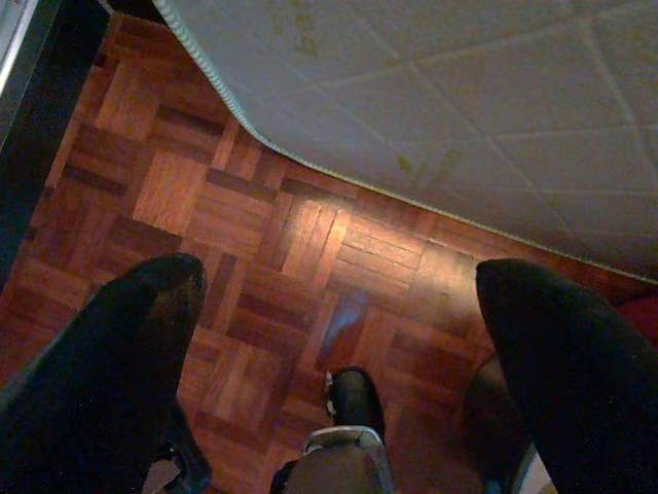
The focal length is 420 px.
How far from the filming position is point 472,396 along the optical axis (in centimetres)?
59.5

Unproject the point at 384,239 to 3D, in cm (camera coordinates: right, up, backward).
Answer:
(8.5, 0.5, -65.2)

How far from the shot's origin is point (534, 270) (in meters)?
0.086

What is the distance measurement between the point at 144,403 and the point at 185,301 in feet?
0.076

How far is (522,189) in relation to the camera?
43.8 centimetres

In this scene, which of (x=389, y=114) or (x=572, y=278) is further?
(x=572, y=278)

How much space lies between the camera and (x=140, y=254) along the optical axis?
683 mm

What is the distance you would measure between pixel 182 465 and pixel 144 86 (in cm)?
61.3

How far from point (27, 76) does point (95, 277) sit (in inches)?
12.53

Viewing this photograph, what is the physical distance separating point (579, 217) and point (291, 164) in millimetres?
410

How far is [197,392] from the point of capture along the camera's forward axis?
668 mm

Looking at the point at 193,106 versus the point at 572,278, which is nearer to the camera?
the point at 572,278

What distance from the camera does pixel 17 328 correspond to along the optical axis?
0.693 metres

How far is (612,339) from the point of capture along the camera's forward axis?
0.210 feet

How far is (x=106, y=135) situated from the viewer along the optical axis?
2.294 feet

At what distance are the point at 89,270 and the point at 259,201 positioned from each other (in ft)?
1.009

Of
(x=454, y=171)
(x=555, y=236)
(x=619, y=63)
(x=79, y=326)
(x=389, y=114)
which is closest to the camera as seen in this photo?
(x=79, y=326)

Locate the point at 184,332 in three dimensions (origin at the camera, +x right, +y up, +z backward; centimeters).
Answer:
(-3.2, -2.0, -9.2)

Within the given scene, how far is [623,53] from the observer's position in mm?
201

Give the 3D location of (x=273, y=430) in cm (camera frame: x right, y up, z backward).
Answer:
(-8.7, -29.6, -65.6)

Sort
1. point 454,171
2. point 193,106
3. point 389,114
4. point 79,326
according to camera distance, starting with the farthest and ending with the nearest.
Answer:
point 193,106 > point 454,171 > point 389,114 > point 79,326

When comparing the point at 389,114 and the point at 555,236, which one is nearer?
the point at 389,114

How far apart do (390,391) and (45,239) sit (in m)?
0.621
